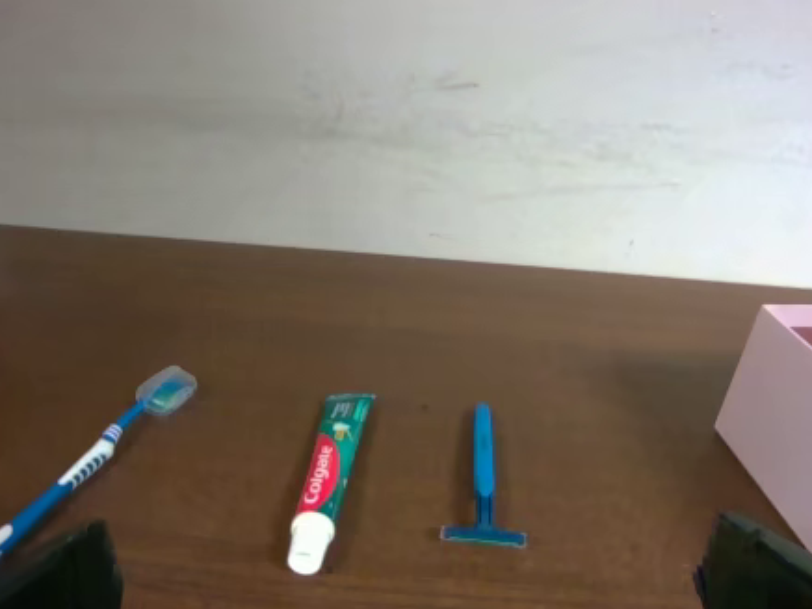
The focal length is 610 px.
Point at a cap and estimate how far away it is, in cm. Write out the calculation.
Pixel: (313, 530)
Edge pixels: (306, 575), (315, 512)
Span in the image = √((315 − 306)² + (575 − 512)²) = 64 px
Physical span ≈ 2.8 cm
Distance from the camera = focal length × physical span ÷ span in the image = 610 × 2.8 ÷ 64 = 26.7 cm
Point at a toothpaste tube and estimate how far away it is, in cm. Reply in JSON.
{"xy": [346, 407], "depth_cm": 38.0}
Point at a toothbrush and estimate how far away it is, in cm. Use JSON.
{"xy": [168, 388], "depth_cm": 39.1}
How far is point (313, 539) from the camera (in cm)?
28.4
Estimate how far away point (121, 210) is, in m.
0.64
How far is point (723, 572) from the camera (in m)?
0.09
